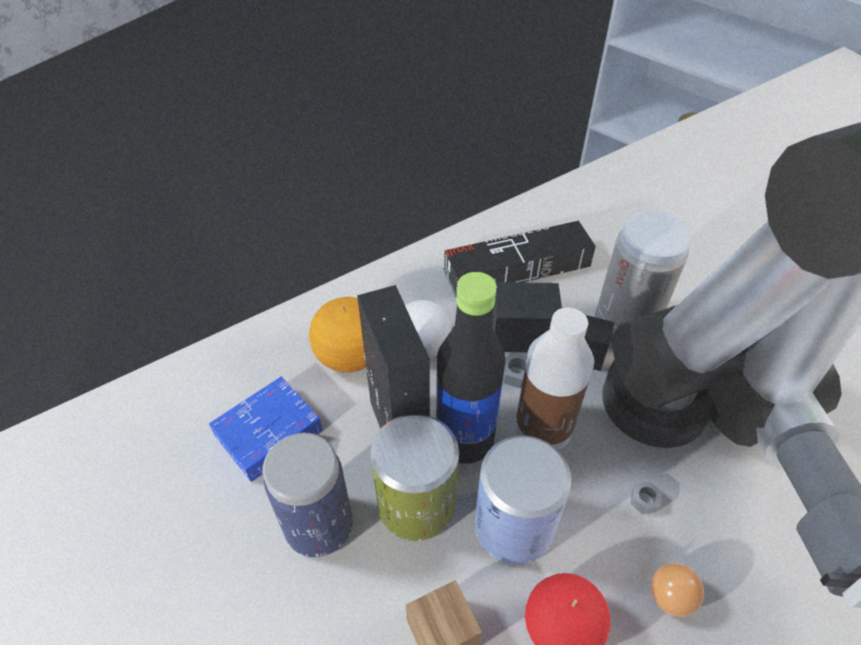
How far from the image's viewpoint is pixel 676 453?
2.275 ft

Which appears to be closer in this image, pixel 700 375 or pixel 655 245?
pixel 700 375

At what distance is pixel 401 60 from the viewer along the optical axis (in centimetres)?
281.7

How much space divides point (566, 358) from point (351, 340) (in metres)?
0.228

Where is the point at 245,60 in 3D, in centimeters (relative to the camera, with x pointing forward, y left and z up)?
(281.7, 76.1, 107.8)

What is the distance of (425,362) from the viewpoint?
0.555m

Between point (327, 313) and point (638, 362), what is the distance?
0.314m

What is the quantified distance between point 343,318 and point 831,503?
18.27 inches

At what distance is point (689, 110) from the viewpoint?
1.789m

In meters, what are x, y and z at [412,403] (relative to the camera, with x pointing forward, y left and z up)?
(0.594, 0.016, -0.070)

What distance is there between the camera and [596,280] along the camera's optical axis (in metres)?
0.844

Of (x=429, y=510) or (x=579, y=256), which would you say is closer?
(x=429, y=510)

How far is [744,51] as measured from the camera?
5.051 feet

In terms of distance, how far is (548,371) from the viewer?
0.600 m

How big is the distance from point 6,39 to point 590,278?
9.164 ft

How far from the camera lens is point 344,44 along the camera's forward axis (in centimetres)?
289.9

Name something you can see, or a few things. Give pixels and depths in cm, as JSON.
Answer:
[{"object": "can", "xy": [415, 476], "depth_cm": 55.8}, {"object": "jar", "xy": [643, 267], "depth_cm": 68.0}]
